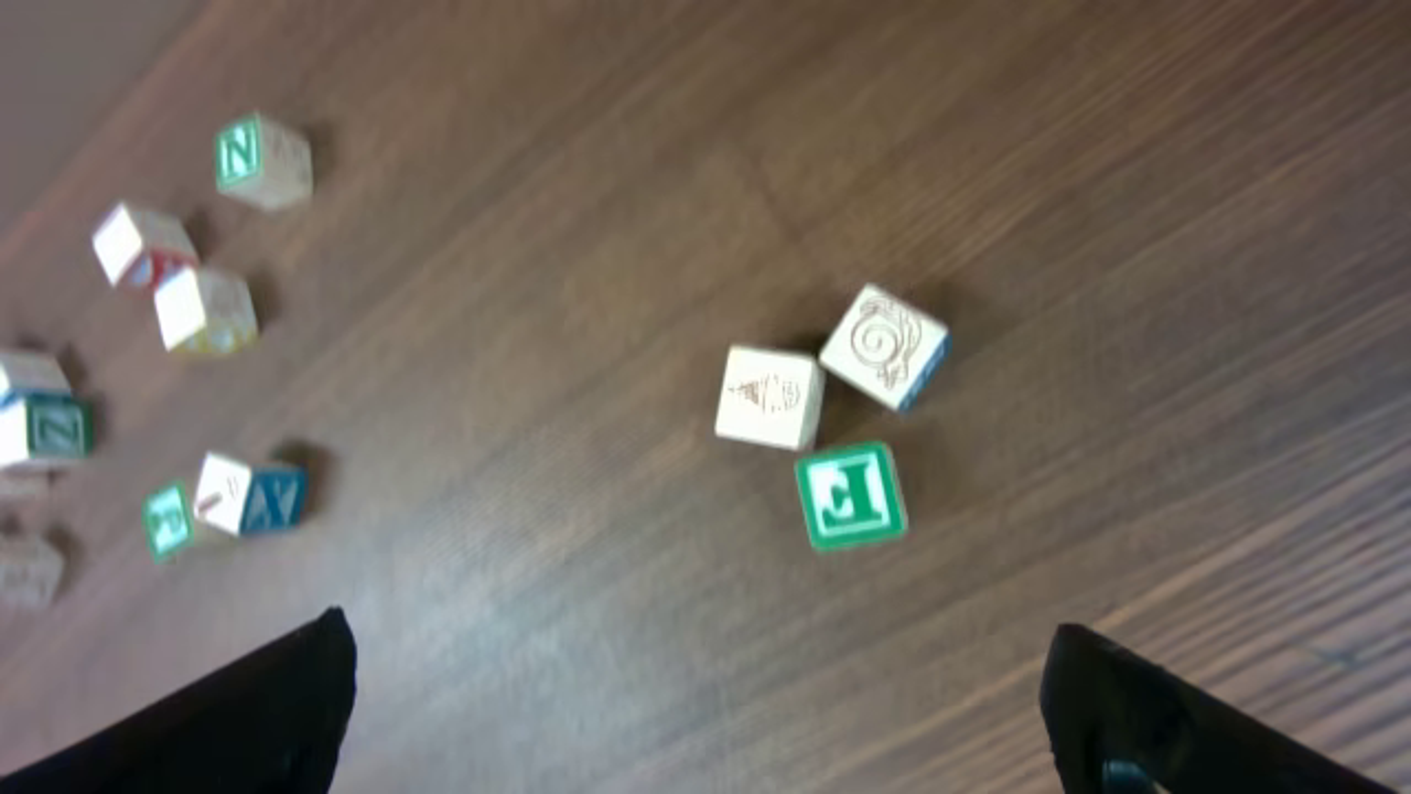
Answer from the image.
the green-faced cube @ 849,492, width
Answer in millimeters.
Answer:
30 millimeters
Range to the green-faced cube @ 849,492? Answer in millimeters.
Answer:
226 millimeters
